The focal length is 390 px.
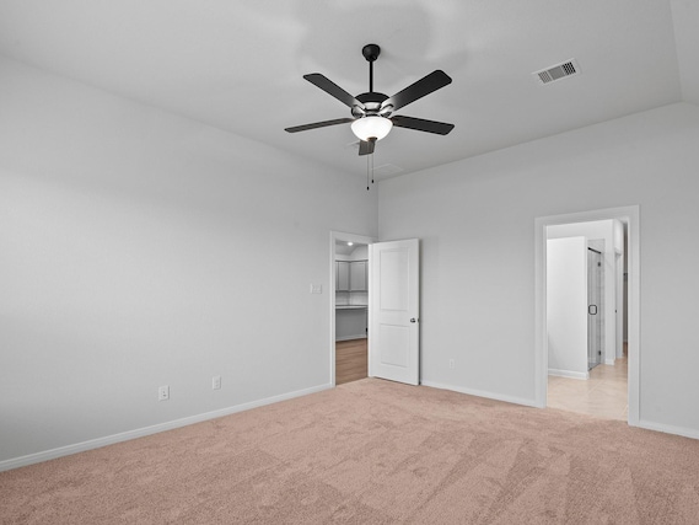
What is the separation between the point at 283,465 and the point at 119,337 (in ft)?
5.95

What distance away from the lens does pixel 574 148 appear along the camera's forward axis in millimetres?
4182

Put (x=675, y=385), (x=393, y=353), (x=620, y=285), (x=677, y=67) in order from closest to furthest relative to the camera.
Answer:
(x=677, y=67) → (x=675, y=385) → (x=393, y=353) → (x=620, y=285)

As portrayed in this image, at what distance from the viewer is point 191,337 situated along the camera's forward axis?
3.99 metres

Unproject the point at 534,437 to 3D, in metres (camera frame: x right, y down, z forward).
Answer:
(1.66, 1.56, 3.47)

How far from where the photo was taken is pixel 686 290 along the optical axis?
3.45 m

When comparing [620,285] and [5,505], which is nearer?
[5,505]

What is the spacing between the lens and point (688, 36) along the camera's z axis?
245cm

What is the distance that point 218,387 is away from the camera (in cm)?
417

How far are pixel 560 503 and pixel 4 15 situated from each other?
463 cm

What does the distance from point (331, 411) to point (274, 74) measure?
10.9 ft

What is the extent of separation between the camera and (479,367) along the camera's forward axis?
16.0ft

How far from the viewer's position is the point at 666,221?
3572mm

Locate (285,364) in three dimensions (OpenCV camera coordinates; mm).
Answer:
(-771, 1237, 4815)

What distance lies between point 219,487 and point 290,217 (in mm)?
3075

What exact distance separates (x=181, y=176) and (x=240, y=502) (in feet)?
9.69

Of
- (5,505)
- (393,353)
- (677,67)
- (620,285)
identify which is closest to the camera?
(5,505)

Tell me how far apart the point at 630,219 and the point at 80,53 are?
4.92m

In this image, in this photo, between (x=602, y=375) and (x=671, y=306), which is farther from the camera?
(x=602, y=375)

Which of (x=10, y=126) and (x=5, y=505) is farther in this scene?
(x=10, y=126)

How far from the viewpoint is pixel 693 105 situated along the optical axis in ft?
11.4

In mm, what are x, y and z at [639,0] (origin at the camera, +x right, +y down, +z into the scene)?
(1696, -1530, 2256)

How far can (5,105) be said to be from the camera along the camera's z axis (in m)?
3.02
